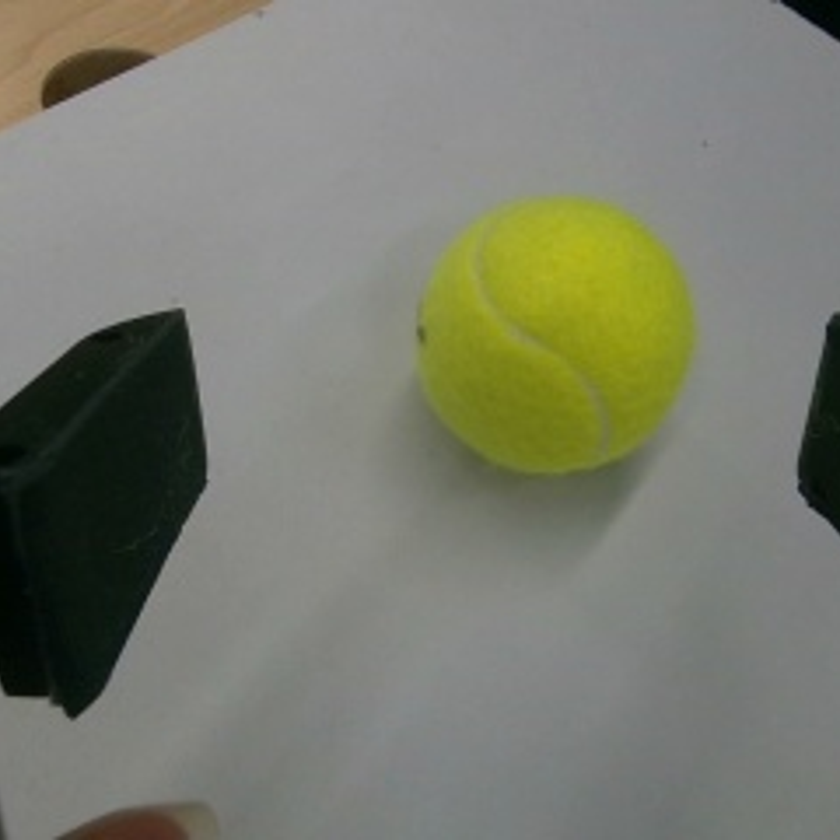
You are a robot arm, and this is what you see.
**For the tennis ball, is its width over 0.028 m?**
yes

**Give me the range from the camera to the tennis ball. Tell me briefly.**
0.157 m.

